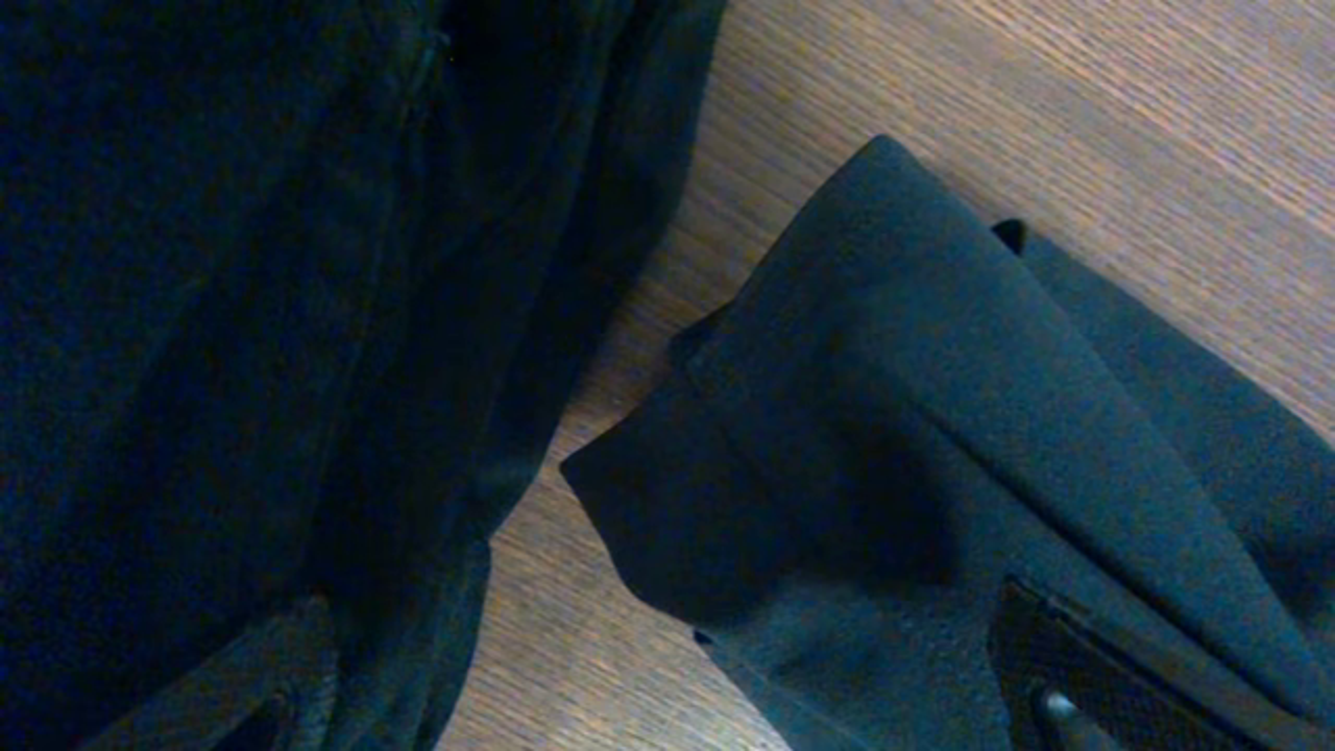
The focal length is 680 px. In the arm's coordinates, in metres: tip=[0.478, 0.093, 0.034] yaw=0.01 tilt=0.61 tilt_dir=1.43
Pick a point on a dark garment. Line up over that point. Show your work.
Dark garment: at (341, 188)
Where the gripper would land: (642, 576)
Error right in the picture: about -0.039 m
Error up in the picture: about 0.051 m
Picture right, in the arm's axes = (cos(yaw), sin(yaw)) = (cos(0.01), sin(0.01)) = (1.000, 0.010)
Picture up, in the arm's axes = (-sin(yaw), cos(yaw)) = (-0.010, 1.000)
Move = error right * picture right + error up * picture up = -0.039 * (1.000, 0.010) + 0.051 * (-0.010, 1.000) = (-0.040, 0.051) m
Target = tip + move = (0.478, 0.093) + (-0.040, 0.051) = (0.438, 0.144) m
Length of the move = sqrt((-0.040)^2 + 0.051^2) = 0.065 m
Already lined up (within 0.02 m)? 0.065 >= 0.02, so no
